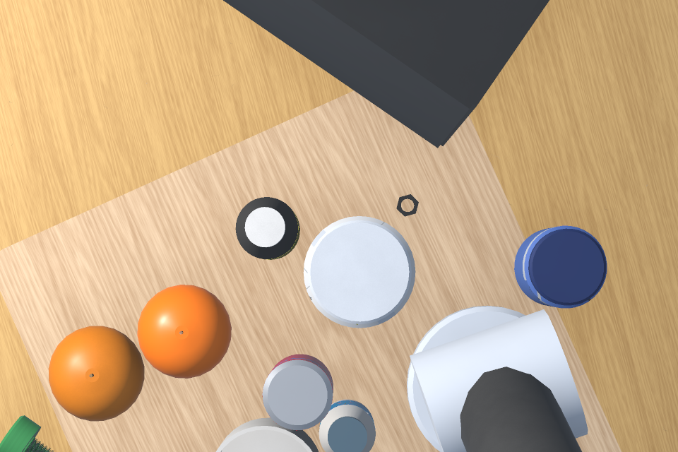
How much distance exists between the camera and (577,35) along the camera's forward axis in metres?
2.013

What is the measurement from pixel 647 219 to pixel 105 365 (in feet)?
1.480

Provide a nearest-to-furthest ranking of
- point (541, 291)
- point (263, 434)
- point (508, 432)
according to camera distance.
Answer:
1. point (508, 432)
2. point (541, 291)
3. point (263, 434)

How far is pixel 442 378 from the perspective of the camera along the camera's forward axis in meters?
1.813

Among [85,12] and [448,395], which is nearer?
[448,395]

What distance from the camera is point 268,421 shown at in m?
1.952

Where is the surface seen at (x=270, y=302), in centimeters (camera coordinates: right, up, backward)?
(-5.5, -6.2, -200.8)

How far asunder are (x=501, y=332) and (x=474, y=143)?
23.1cm

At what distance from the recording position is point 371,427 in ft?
6.266

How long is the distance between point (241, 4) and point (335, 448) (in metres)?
0.348

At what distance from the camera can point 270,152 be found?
2010 mm

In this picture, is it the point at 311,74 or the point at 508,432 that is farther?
the point at 311,74

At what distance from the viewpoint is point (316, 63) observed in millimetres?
2006

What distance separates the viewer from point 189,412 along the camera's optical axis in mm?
2007

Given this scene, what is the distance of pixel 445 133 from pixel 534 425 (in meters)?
0.235

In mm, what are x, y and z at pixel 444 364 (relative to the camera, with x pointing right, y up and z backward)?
(77, -101, -1822)

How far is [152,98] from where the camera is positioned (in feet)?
6.602

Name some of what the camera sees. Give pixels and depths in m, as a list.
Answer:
- bottle (268,228): 1.860 m
- jar (561,267): 1.873 m
